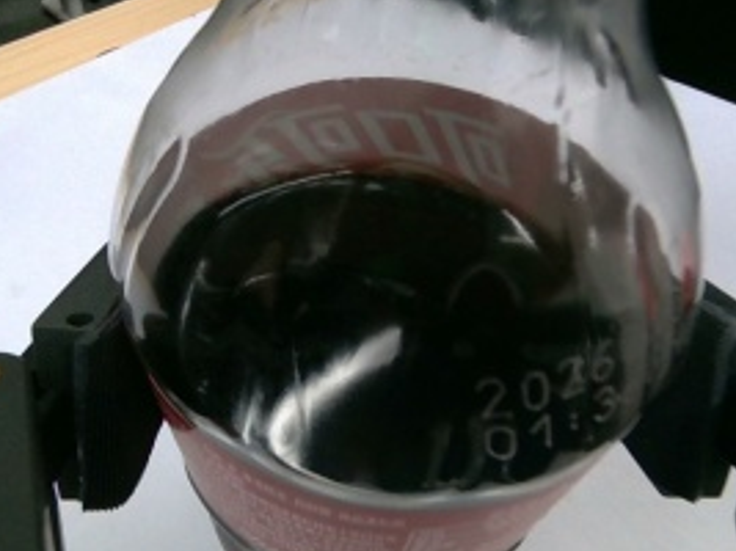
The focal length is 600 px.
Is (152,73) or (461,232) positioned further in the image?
(152,73)

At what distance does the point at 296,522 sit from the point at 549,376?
0.03 meters

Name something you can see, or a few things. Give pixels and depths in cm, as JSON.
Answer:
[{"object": "bottle", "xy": [406, 307], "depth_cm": 6.4}]

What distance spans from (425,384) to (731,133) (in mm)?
440

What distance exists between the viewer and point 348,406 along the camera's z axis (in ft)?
0.21

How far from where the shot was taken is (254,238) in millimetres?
65

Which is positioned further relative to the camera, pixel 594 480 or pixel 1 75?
pixel 1 75

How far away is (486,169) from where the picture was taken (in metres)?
0.07

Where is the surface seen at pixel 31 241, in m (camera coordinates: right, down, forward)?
(-0.167, -0.017, 0.285)

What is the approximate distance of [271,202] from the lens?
0.07m

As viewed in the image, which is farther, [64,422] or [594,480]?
[594,480]

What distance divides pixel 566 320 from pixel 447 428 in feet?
0.06

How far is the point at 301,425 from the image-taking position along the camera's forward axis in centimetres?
6.4

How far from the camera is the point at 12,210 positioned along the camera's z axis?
295 mm

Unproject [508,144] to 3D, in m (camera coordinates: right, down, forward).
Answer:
(0.015, -0.014, 0.066)

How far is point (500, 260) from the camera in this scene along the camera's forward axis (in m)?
0.06

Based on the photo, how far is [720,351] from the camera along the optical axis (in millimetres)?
78

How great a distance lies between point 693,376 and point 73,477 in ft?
0.27
